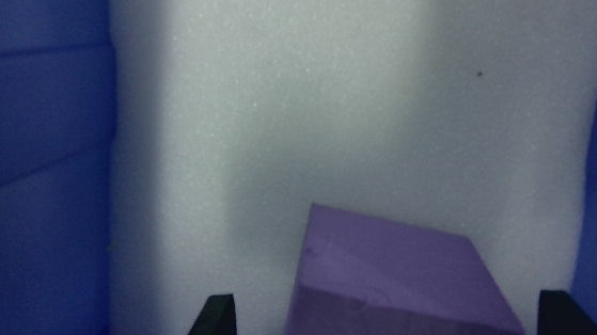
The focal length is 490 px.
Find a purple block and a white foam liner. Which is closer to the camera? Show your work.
Purple block: pixel (401, 297), depth ≈ 12.9 cm
White foam liner: pixel (352, 62), depth ≈ 17.0 cm
Depths: 12.9 < 17.0
Closer to the camera: purple block
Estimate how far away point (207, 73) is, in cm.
17.1
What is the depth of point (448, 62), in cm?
17.0
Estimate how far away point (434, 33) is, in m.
0.17
